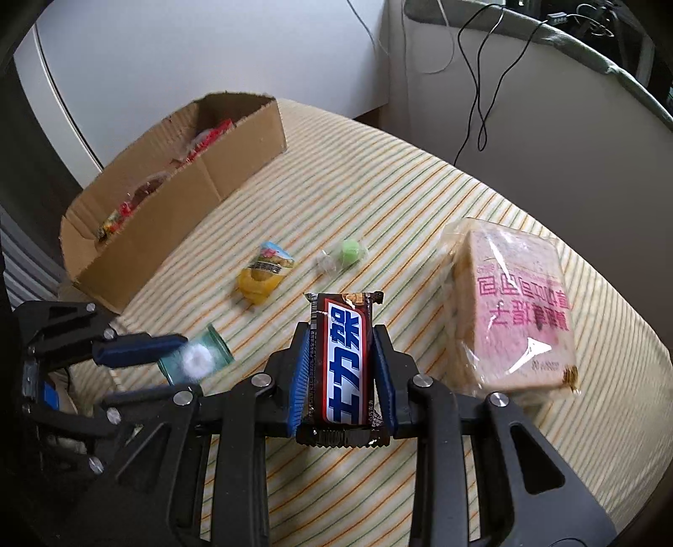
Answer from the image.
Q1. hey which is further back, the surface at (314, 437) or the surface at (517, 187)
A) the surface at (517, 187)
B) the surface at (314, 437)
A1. A)

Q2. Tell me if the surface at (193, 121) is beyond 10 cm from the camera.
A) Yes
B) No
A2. A)

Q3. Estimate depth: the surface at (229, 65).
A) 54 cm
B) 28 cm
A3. B)

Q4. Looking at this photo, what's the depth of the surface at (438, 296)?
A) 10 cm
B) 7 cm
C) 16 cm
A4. C)

